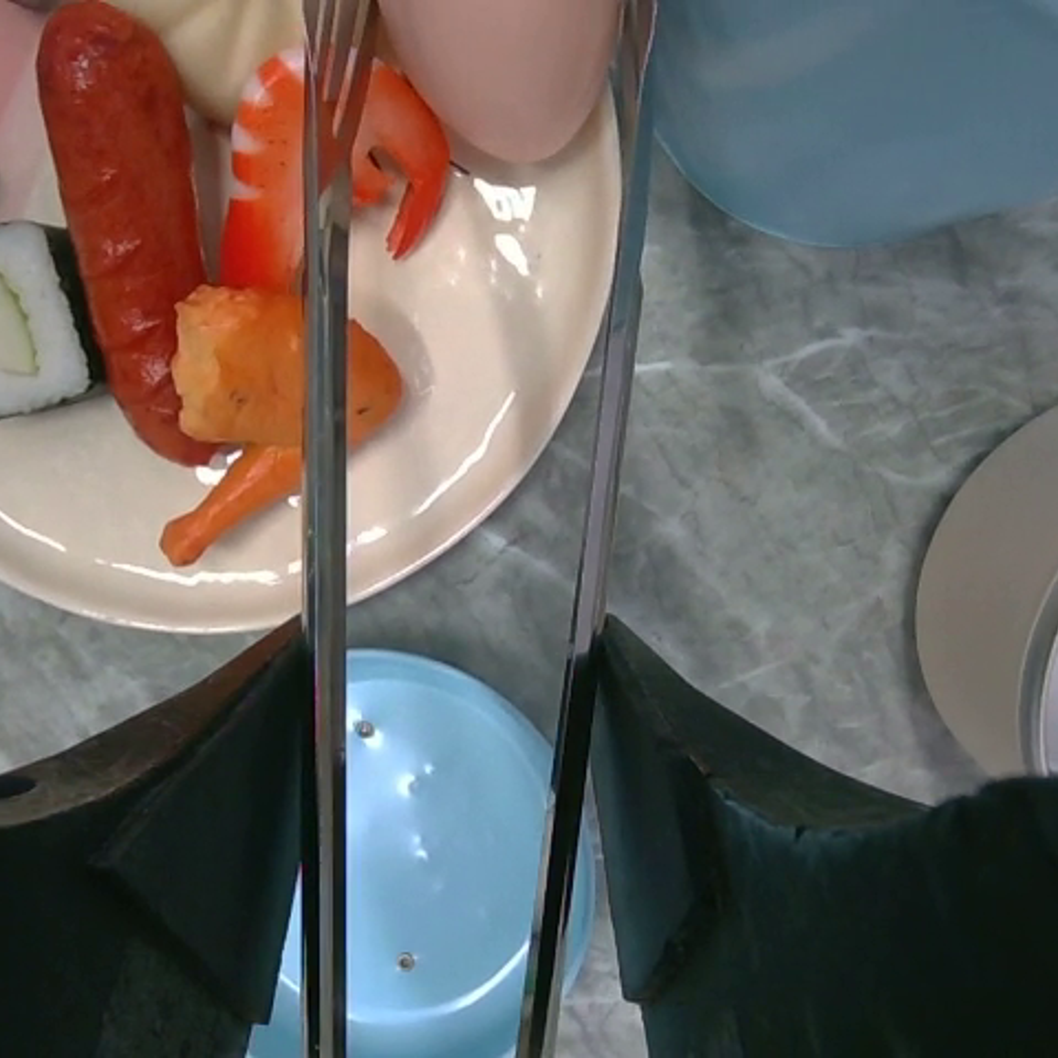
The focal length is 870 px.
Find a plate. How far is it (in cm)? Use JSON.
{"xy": [54, 501], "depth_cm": 22.5}
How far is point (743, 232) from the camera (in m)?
0.21
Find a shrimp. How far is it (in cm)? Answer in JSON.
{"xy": [263, 236], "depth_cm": 18.4}
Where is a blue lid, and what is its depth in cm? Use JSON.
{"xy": [446, 761], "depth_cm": 23.4}
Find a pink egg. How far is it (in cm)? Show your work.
Position in the image: (514, 71)
Opposite edges: (411, 81), (605, 81)
Size in the image = 605 - 411 = 194 px
True size ~ 3.8 cm
Depth = focal length * true size / size in the image = 870 * 3.8 / 194 = 17.0 cm
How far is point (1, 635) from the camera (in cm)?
24.6
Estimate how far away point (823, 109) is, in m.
0.12
